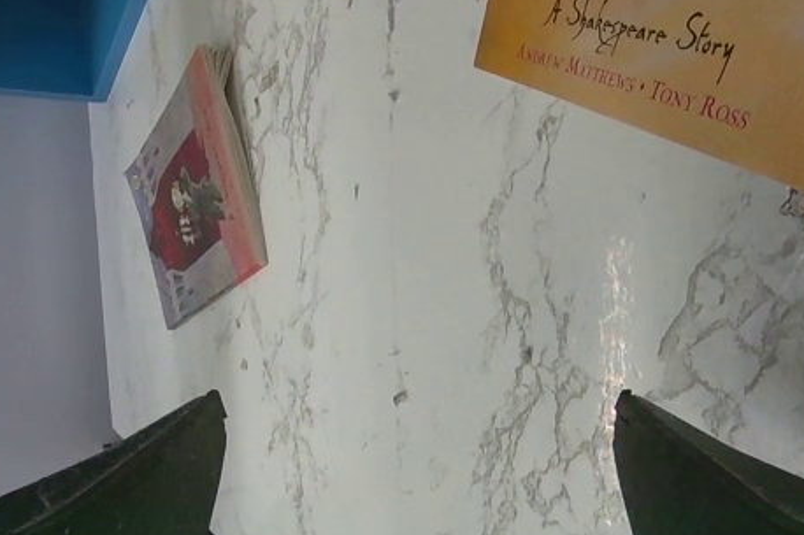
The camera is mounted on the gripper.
Estimate how far from the lens the book at <764, 30> is. (Unit: metres)
Answer: 0.128
what sideways move puts the gripper in line with the book at <764, 30> in metres?
Answer: right: 0.066
